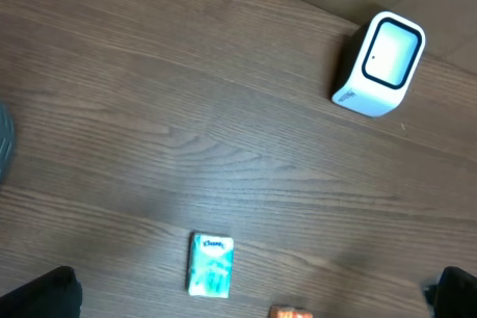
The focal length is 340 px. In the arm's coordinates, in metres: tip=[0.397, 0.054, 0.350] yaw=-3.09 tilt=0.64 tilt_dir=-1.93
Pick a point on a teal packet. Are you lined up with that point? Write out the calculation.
Teal packet: at (211, 261)
Where the gripper would land, going straight down: (164, 225)
Error right in the image ≈ 0.057 m
Error up in the image ≈ -0.043 m
Image right, in the arm's axes = (cos(yaw), sin(yaw)) = (cos(-3.09), sin(-3.09)) = (-0.999, -0.052)
Image up, in the arm's axes = (-sin(yaw), cos(yaw)) = (0.052, -0.999)
Move = error right * image right + error up * image up = 0.057 * (-0.999, -0.052) + (-0.043) * (0.052, -0.999) = (-0.059, 0.040) m
New position = tip + move = (0.397, 0.054) + (-0.059, 0.040) = (0.338, 0.094) m
Distance to move = sqrt((-0.059)^2 + 0.040^2) = 0.071 m
Lined up (within 0.02 m)? 0.071 >= 0.02, so no
